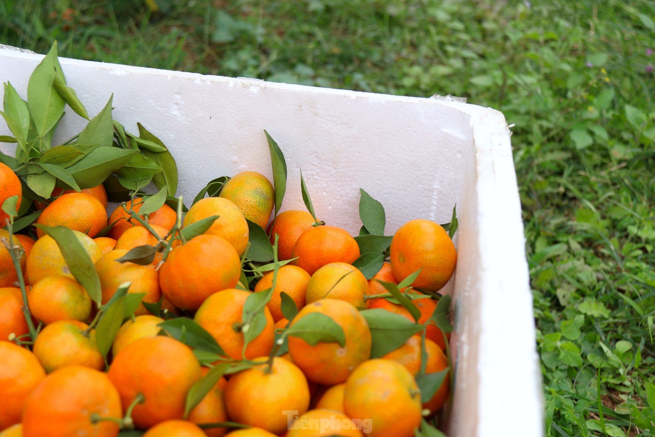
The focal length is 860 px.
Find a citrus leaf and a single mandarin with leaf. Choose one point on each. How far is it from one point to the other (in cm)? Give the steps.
Citrus leaf: pixel (44, 94), depth ≈ 69.6 cm
Single mandarin with leaf: pixel (154, 378), depth ≈ 49.2 cm
Offset across the image ≈ 23.2 cm
Depth offset = 69.6 − 49.2 = 20.4 cm
Distance = √(offset across the image² + depth offset²) = √(23.2² + 20.4²) = 30.9 cm
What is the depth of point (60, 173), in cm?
66.1
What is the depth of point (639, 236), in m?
0.934
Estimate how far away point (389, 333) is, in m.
0.543
